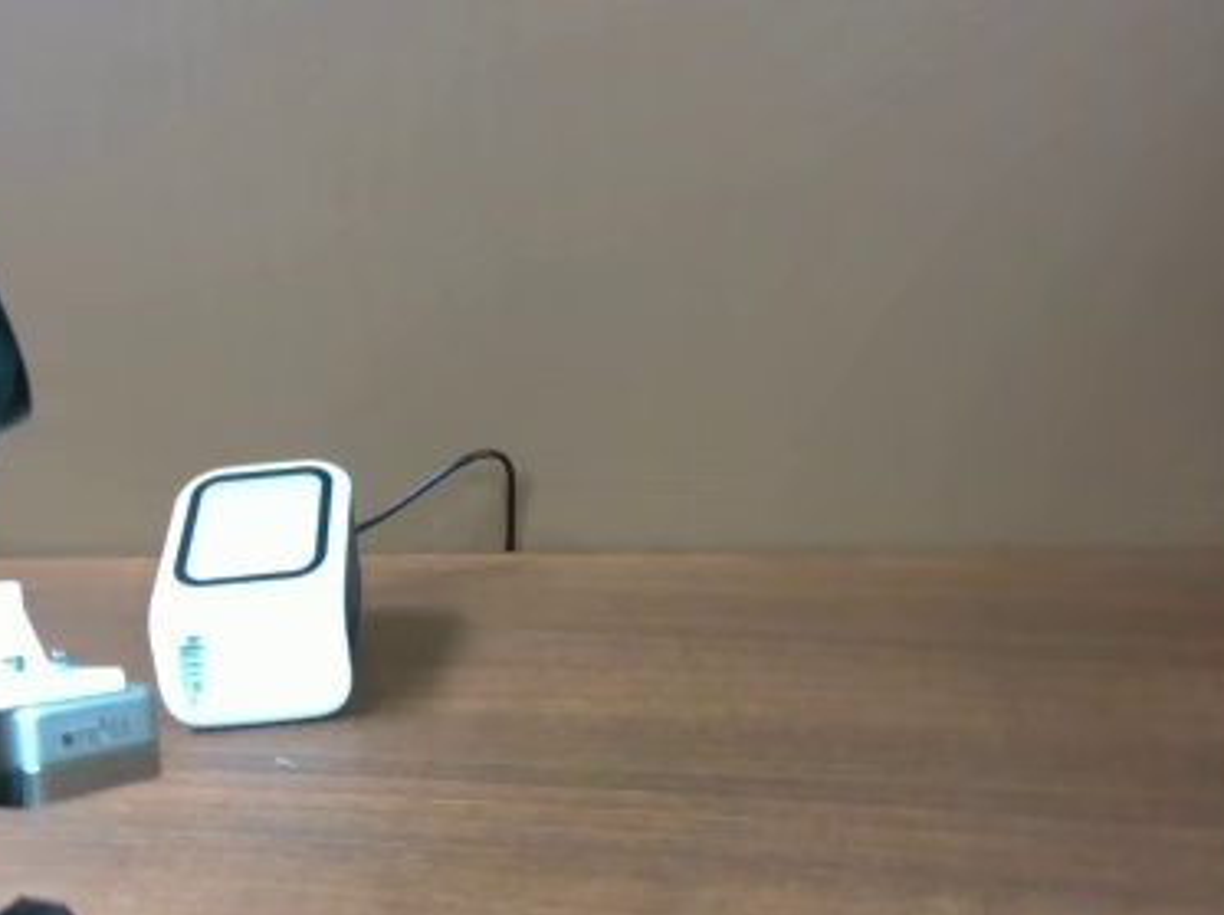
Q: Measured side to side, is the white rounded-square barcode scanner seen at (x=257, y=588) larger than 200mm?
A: Nope
